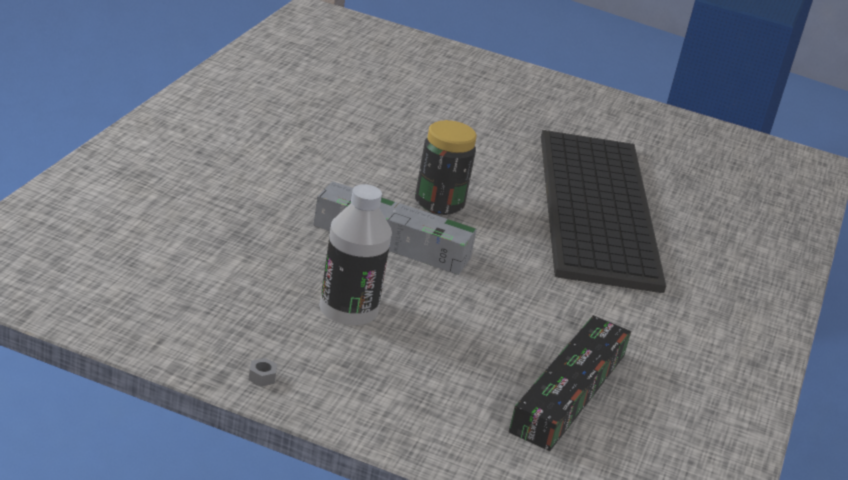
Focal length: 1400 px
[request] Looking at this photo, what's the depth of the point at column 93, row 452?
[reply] Around 8.2 ft.
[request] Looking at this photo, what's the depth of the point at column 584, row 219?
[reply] Around 5.6 ft.
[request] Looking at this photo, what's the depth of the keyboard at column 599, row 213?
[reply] Around 5.7 ft.
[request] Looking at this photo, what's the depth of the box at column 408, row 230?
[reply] Around 5.2 ft.
